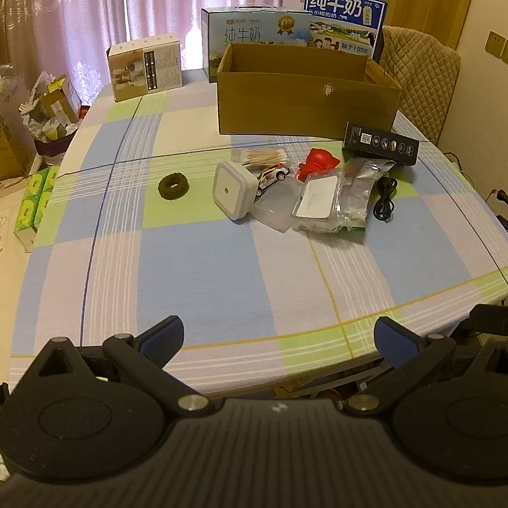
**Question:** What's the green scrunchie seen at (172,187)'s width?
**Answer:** 4.7 centimetres

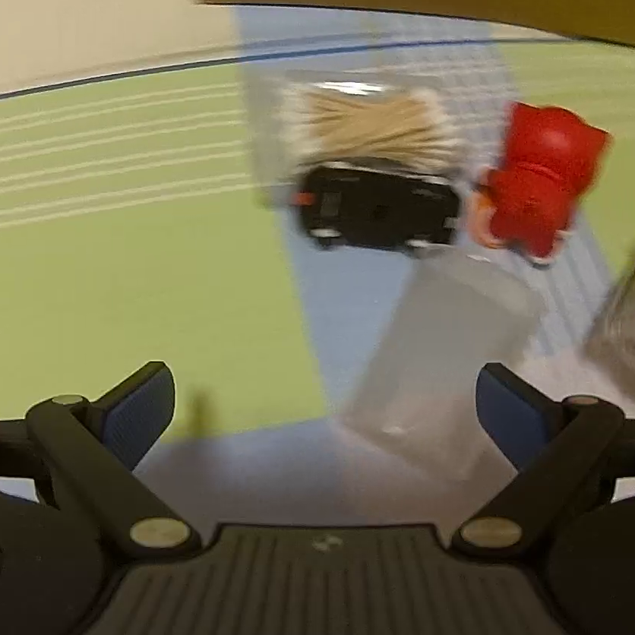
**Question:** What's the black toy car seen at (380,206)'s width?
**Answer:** 3.2 centimetres

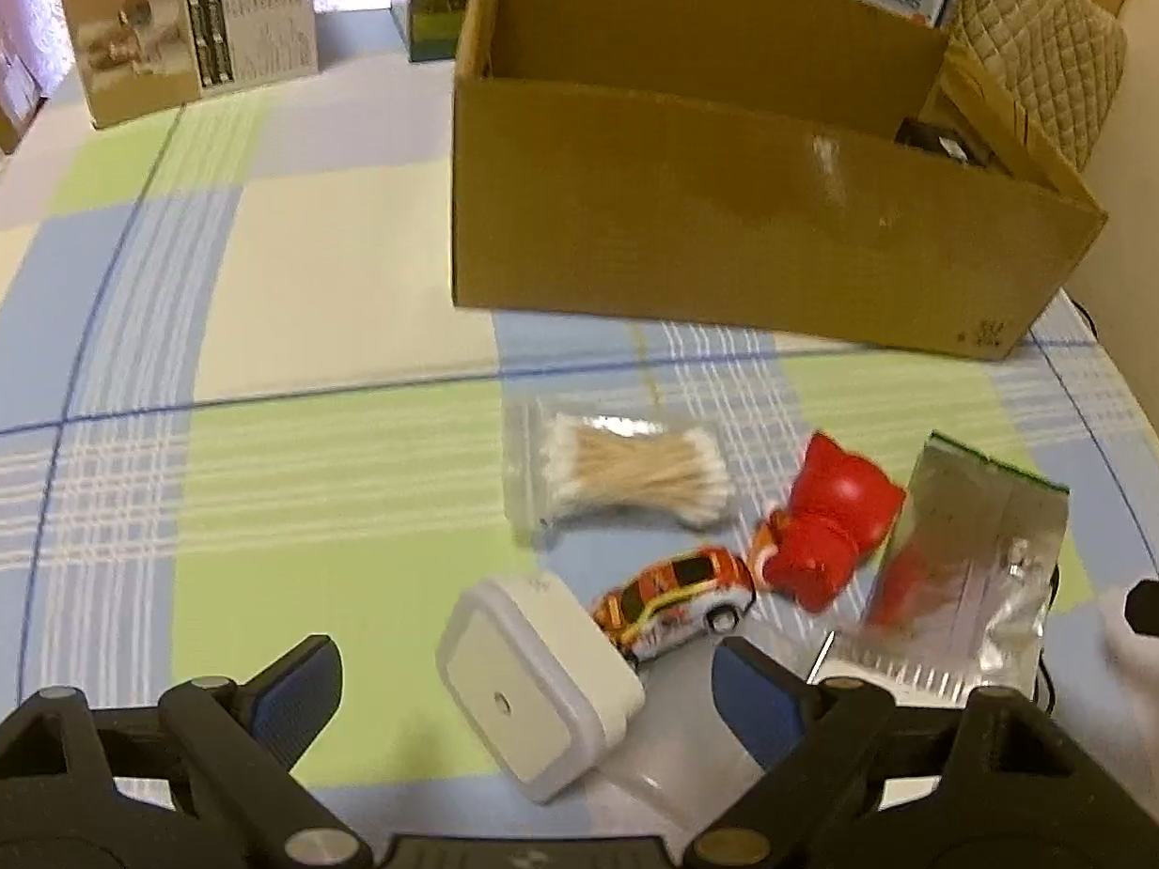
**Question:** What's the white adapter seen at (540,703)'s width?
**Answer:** 6.3 centimetres

